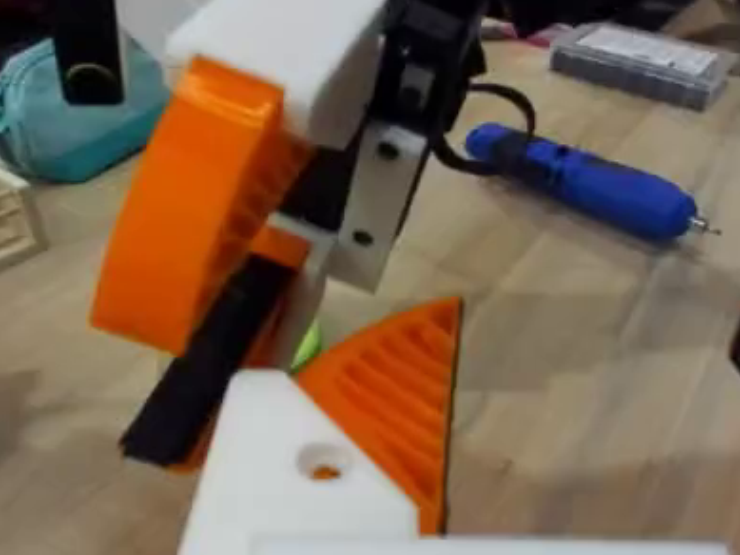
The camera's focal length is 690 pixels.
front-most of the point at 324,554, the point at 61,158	the point at 324,554
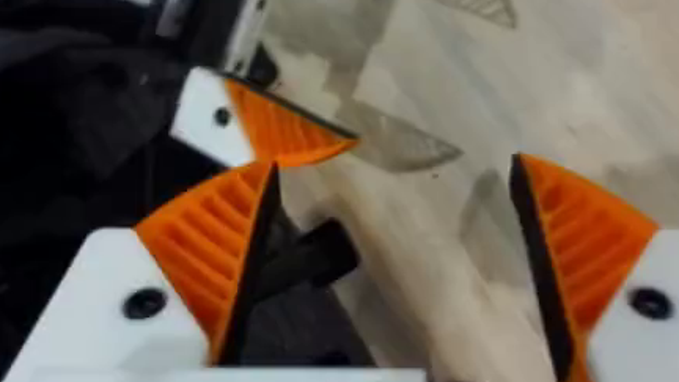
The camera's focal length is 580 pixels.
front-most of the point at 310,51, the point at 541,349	the point at 541,349
